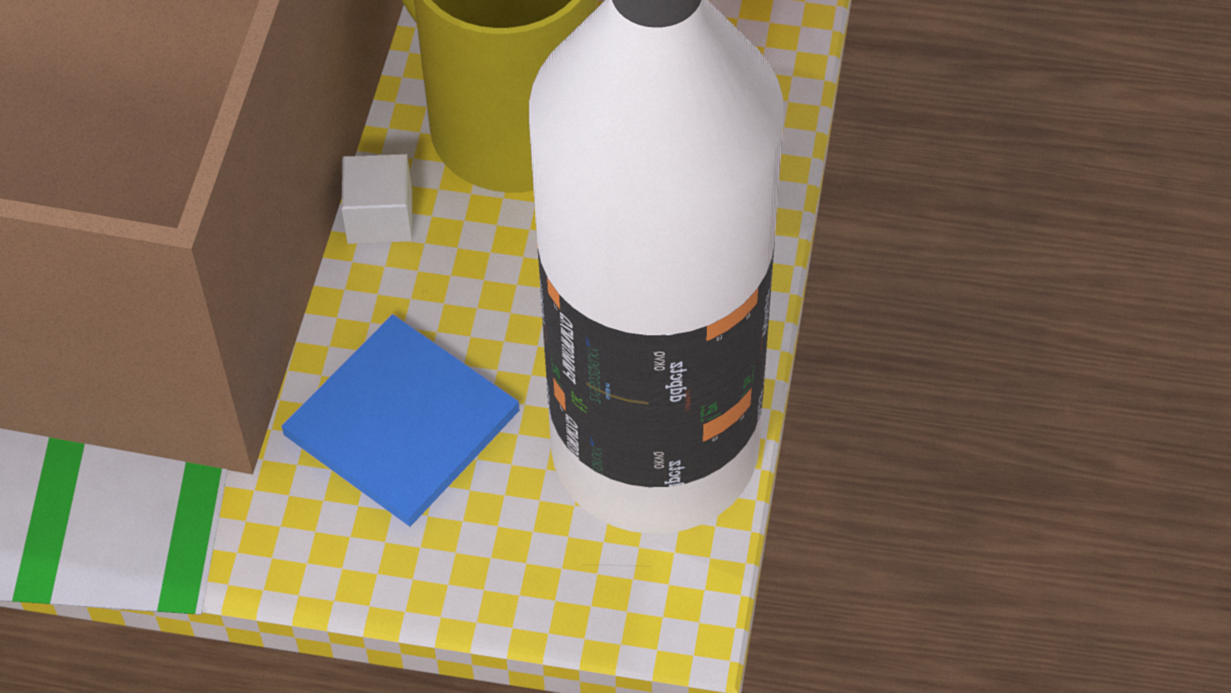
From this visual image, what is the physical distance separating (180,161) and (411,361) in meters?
0.155

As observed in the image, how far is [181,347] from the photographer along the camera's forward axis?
3.269 ft

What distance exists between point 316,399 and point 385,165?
11.2 centimetres

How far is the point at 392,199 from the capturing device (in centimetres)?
111.5

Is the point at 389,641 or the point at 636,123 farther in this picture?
the point at 389,641

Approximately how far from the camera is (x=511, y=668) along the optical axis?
1041 mm

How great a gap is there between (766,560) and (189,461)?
806 mm

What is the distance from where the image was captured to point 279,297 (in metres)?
1.070

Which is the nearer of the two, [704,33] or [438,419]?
[704,33]

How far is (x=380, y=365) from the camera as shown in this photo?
1095mm

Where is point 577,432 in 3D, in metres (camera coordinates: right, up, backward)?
(-0.015, -0.034, -1.014)

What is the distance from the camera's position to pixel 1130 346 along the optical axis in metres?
1.914

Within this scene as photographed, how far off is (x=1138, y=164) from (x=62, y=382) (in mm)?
1161

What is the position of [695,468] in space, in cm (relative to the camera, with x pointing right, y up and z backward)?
(3.2, -4.8, -101.8)

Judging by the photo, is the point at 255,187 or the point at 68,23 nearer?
the point at 255,187

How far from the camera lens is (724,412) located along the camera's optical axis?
39.07 inches

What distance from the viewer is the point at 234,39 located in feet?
3.921
